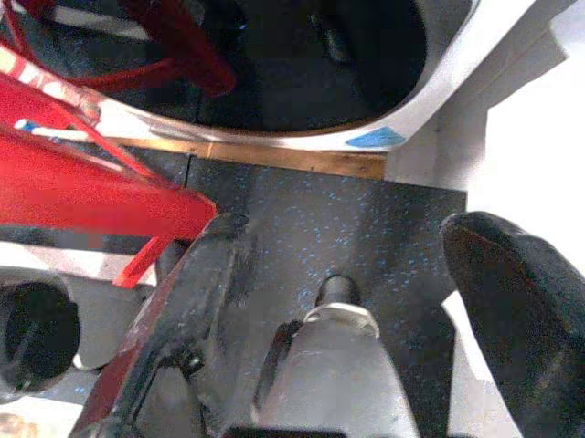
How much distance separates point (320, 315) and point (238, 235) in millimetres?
211

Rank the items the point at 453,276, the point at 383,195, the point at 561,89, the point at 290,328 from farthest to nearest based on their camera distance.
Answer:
the point at 383,195, the point at 290,328, the point at 561,89, the point at 453,276

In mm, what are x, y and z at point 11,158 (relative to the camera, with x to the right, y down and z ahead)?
(-206, -42, 269)

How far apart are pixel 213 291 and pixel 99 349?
0.36 m

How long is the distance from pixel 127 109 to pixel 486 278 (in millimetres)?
604

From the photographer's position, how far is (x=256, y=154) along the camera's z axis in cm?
65.3

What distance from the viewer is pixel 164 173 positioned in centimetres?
65.8

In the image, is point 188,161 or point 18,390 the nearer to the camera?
point 18,390

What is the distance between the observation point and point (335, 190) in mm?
618

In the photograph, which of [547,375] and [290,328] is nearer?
[547,375]

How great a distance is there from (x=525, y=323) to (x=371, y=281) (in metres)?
0.55

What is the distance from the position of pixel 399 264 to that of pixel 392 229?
0.06 meters

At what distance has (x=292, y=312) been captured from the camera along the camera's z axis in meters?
0.61

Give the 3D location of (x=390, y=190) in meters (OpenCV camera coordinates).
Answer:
(0.163, -0.041, 0.605)

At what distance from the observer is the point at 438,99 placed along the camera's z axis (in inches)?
16.57

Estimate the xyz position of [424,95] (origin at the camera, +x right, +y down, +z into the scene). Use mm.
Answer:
(142, -129, 391)

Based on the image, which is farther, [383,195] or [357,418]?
[383,195]

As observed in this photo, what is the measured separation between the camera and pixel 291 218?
63.3 cm

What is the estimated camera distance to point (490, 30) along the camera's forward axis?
0.28m

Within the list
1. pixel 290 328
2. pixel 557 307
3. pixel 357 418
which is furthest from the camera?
pixel 290 328

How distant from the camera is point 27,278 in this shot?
12.00 inches

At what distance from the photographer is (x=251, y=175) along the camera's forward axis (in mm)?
640
